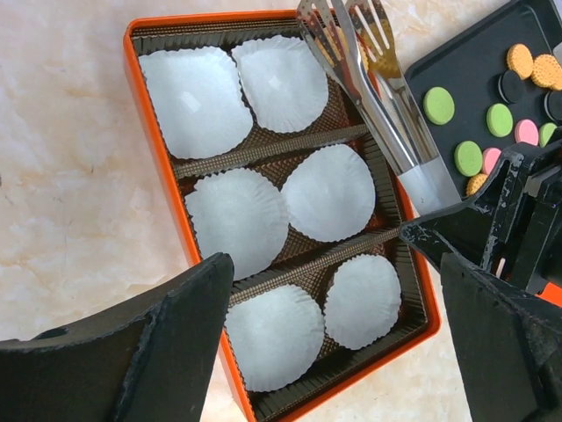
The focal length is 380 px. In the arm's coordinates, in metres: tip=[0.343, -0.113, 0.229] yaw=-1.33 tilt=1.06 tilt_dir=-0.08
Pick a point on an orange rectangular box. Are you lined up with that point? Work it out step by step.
Orange rectangular box: at (270, 153)
Going straight down, the gripper lands at: (217, 255)
Offset right in the image ≈ 0.036 m
Offset up in the image ≈ 0.090 m
Image right, in the arm's axes = (cos(yaw), sin(yaw)) = (cos(-1.33), sin(-1.33)) = (0.238, -0.971)
Image up, in the arm's axes = (-sin(yaw), cos(yaw)) = (0.971, 0.238)
Move = offset right × image right + offset up × image up = 0.036 × (0.238, -0.971) + 0.090 × (0.971, 0.238) = (0.096, -0.014) m
Target = tip + move = (0.343, -0.113) + (0.096, -0.014) = (0.439, -0.127) m
Distance to move = √(0.096² + (-0.014)²) = 0.097 m
Lined up (within 0.02 m)? 0.097 ≥ 0.02, so no
